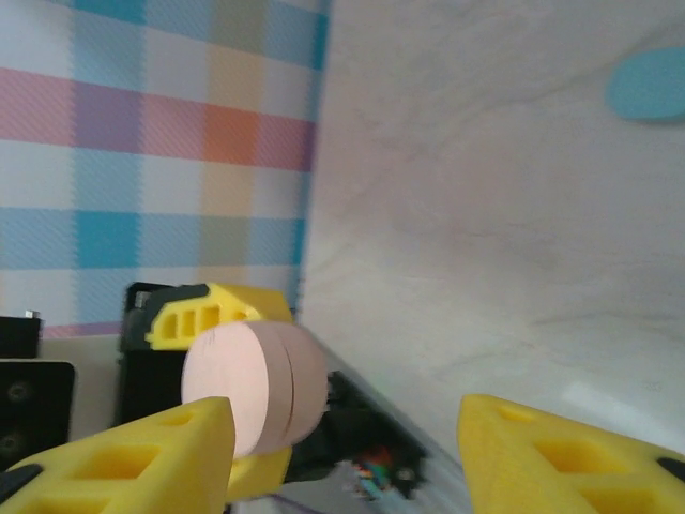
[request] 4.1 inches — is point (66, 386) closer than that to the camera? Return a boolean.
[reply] false
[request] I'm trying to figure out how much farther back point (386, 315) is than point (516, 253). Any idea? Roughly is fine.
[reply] approx. 6 inches
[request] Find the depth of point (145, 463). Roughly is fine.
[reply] approx. 3 inches
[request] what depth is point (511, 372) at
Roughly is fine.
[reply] approx. 15 inches
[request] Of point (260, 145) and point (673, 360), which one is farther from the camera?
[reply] point (260, 145)
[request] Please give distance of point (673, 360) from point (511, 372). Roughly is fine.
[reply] approx. 5 inches
